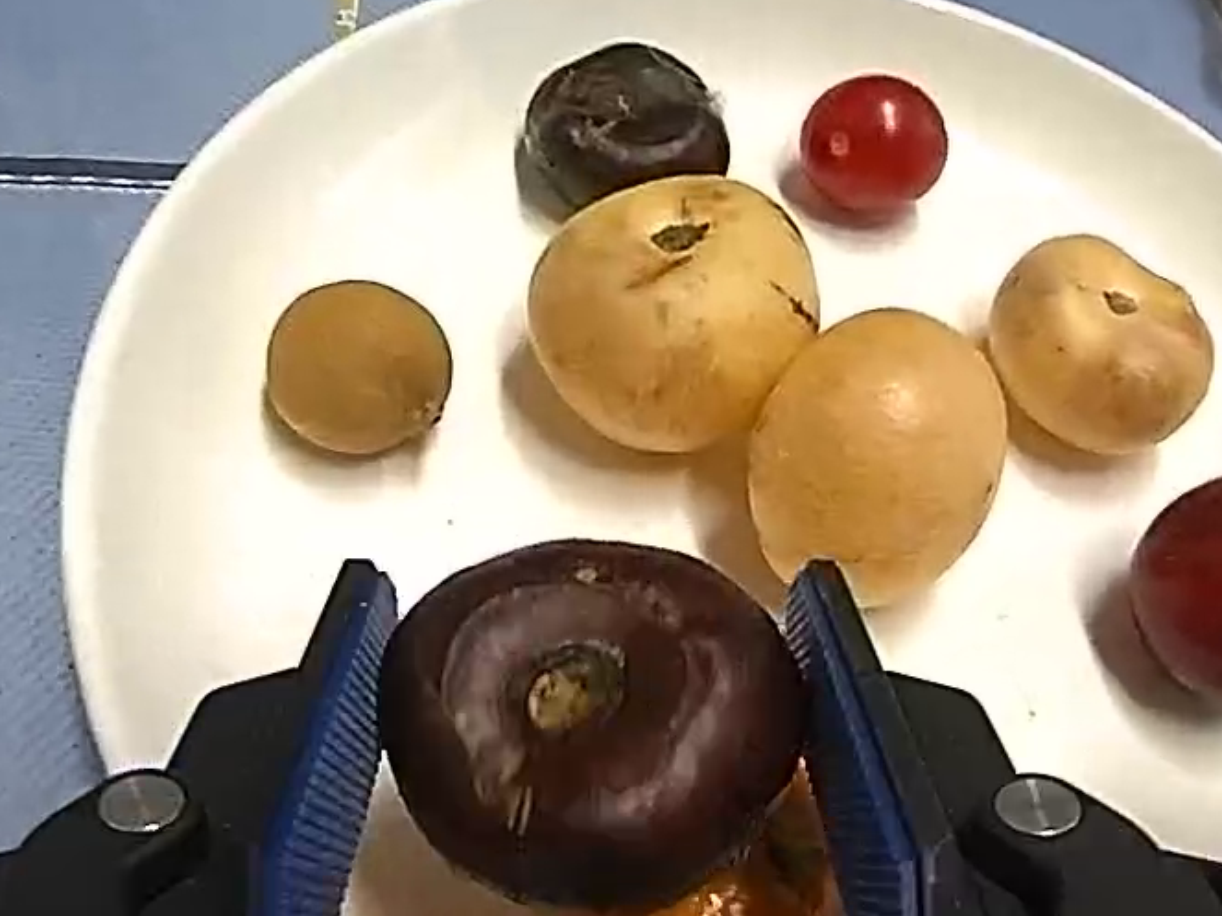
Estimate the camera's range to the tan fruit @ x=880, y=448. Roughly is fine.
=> 16 cm
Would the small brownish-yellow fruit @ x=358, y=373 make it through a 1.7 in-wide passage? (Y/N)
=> Y
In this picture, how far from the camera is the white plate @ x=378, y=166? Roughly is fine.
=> 21 cm
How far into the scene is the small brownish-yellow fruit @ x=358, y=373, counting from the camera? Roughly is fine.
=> 17 cm
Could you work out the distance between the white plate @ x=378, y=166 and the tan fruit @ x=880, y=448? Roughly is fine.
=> 11 cm
